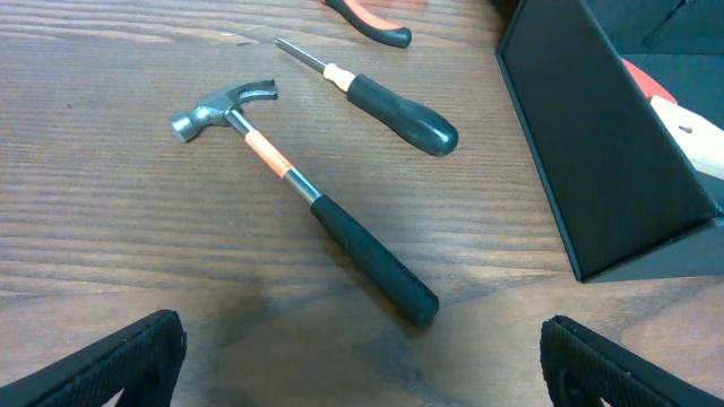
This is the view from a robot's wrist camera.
[INFO] the hammer located at (217, 112) forward distance from tips along the tool axis: 147 mm
[INFO] the red-and-black handle located at (388, 33) sideways correction: 17 mm right
[INFO] side shift to align with the black-handled screwdriver located at (415, 122): 31 mm right
[INFO] the red-and-black handle located at (388, 33) along-axis offset from the jaw tips: 222 mm
[INFO] claw alignment to the hammer located at (217, 112): 86 mm left; 26 mm up
